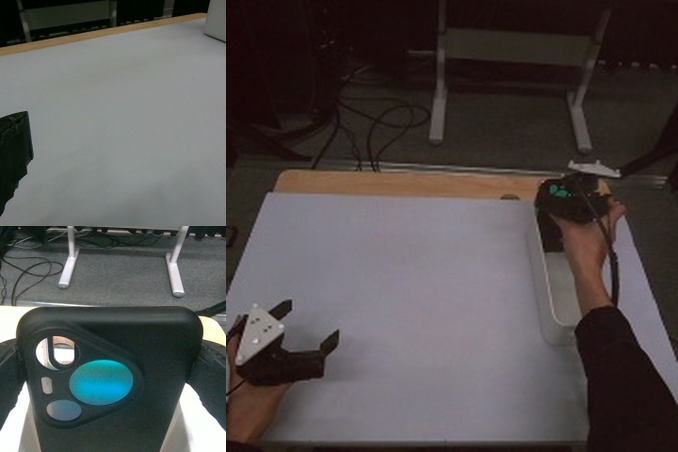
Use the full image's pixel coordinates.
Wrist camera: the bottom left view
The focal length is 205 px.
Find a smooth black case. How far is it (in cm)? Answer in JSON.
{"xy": [112, 382], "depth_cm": 8.9}
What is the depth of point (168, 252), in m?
1.606
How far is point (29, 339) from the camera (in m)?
0.081
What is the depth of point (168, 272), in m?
1.463
